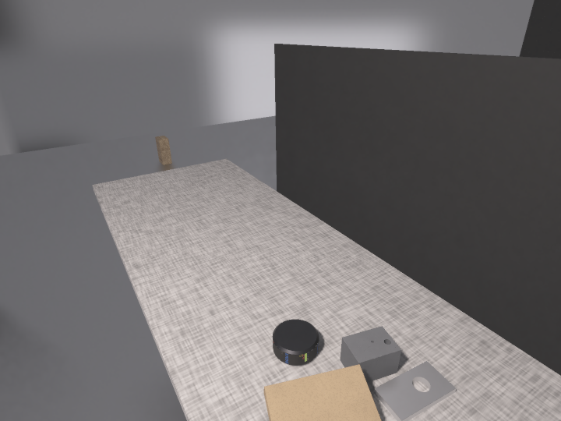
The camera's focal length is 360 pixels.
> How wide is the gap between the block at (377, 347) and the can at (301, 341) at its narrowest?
41 mm.
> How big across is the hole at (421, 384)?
29 mm.
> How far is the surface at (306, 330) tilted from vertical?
90 degrees.
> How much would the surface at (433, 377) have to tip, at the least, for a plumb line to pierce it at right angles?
0 degrees.
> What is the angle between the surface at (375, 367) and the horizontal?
90 degrees.
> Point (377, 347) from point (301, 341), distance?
130 mm.
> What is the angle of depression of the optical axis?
27 degrees.
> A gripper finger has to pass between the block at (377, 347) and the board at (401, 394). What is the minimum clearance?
11 mm.
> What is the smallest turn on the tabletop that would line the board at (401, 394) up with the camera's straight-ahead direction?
63 degrees.
